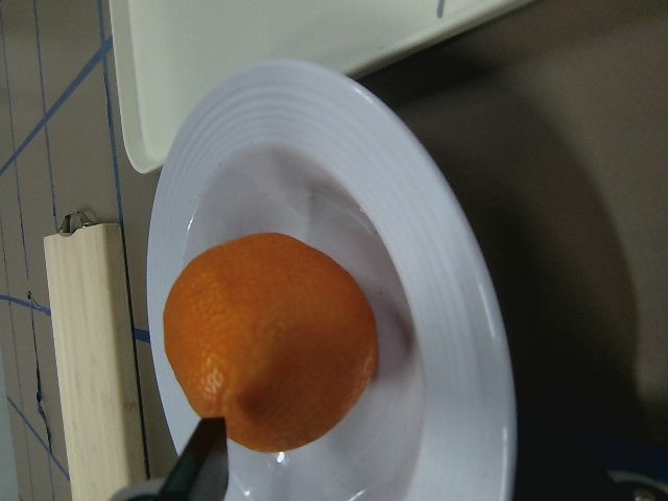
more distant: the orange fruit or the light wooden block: the light wooden block
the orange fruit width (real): 72 mm
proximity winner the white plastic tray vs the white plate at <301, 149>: the white plate
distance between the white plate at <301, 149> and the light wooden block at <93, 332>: 365 mm
